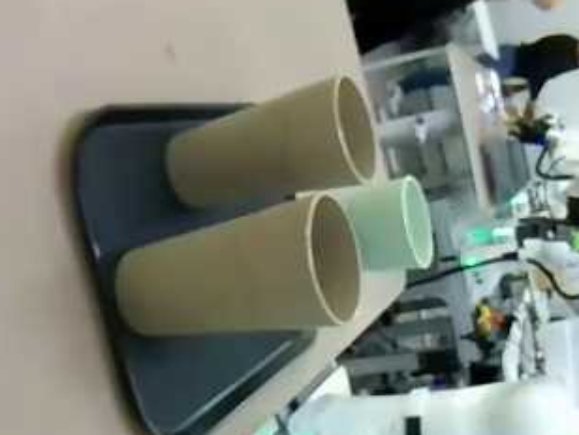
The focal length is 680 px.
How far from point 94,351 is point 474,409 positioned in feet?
2.111

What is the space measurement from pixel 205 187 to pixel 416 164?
10.194 feet

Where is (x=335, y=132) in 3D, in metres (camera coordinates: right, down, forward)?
(0.032, -0.060, 0.480)

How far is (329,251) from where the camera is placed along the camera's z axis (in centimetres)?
47.2

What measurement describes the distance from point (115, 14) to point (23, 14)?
11.0 centimetres

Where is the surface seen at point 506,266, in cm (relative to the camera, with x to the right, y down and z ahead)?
(76.7, 16.3, 233.5)

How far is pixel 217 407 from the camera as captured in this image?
1.820 ft

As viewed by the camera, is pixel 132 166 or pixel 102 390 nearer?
pixel 102 390

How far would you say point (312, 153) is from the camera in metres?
0.493

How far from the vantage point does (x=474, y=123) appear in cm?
224.5

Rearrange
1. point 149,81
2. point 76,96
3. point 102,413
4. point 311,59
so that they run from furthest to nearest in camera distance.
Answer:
1. point 311,59
2. point 149,81
3. point 76,96
4. point 102,413

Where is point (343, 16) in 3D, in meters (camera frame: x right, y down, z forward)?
(0.086, -0.331, 1.090)

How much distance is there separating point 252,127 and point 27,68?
0.564 ft

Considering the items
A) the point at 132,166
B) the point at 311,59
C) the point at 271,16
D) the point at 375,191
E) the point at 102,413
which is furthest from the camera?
the point at 311,59

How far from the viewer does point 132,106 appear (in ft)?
1.681

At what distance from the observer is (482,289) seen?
2286 millimetres

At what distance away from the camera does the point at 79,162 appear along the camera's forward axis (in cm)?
45.3

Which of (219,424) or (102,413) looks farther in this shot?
(219,424)

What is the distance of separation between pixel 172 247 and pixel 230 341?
0.169m

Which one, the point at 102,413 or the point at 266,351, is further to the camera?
the point at 266,351

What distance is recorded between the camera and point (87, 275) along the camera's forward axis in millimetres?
453

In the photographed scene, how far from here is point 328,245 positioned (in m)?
0.471

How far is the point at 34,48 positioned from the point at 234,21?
1.068 feet
